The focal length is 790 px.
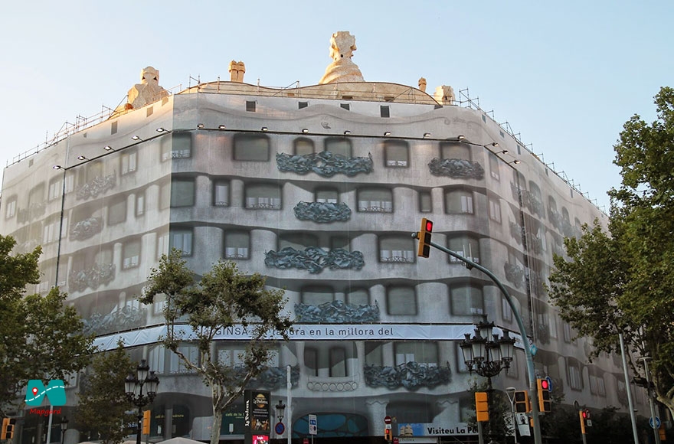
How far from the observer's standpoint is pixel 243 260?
153ft

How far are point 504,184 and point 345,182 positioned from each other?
1141 centimetres

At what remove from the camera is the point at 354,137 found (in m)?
50.4

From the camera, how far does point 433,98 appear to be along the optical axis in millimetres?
57719

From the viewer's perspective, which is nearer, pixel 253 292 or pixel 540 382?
pixel 540 382

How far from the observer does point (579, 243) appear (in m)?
44.6

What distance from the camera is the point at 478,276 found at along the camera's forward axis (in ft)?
159

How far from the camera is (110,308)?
47750mm

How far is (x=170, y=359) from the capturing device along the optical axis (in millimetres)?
43750

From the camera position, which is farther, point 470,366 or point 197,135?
point 197,135

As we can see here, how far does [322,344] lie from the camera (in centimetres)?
4556

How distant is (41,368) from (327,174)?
65.3 ft

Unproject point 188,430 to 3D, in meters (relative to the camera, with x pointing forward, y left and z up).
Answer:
(42.84, 8.02, -11.29)

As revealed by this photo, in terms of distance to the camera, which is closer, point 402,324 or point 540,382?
point 540,382

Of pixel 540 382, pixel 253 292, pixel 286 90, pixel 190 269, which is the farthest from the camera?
pixel 286 90

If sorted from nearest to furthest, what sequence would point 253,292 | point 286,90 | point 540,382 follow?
point 540,382 → point 253,292 → point 286,90

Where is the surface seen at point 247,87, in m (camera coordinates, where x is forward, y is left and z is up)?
(56.78, 6.45, 9.63)

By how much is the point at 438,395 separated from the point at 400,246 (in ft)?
30.0

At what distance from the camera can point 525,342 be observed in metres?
21.0

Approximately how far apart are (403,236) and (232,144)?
11920mm

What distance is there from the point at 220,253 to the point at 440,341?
1383 cm

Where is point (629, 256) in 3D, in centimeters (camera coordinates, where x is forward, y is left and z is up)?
(3794, -1403, -163)

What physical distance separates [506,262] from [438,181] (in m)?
6.90
